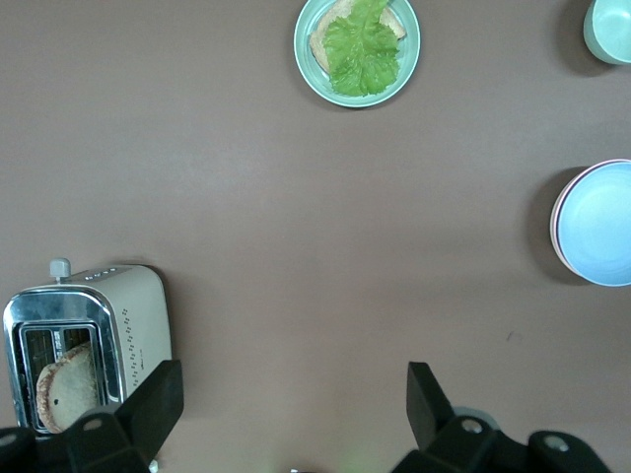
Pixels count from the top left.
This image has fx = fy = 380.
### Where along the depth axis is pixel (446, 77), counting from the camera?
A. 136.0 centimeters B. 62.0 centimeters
B

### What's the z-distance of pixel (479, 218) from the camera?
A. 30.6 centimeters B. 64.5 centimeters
B

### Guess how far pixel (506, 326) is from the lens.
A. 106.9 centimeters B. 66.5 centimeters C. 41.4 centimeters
B

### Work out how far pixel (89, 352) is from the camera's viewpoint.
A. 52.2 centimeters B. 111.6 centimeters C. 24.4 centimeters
A

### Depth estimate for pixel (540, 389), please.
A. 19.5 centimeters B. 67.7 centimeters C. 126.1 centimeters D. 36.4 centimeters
B

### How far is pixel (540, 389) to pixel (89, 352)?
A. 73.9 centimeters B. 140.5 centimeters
A

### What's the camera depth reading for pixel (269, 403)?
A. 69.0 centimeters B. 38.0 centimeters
A

